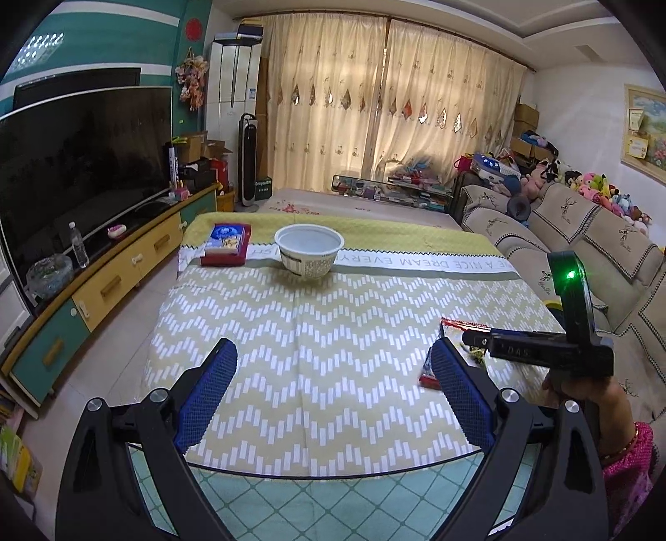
(1) depth from camera for point x=339, y=175
Roughly is fine. Don't use digits.
Solution: two hundred sixty-three centimetres
(2) camera to point x=531, y=141 distance pls
Roughly is fine. Don't use digits.
Solution: one hundred sixty-eight centimetres
(3) farther from camera: point x=317, y=86 than point x=214, y=150? (yes/no)
Solution: yes
(4) What is the depth value of point x=484, y=105? Roughly is fine. Don't use digits.
Solution: one hundred ninety-seven centimetres
